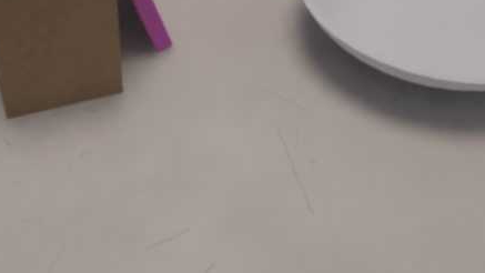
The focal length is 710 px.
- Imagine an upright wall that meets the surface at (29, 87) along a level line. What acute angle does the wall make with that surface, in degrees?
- 0°
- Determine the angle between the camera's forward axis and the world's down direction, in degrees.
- 44°
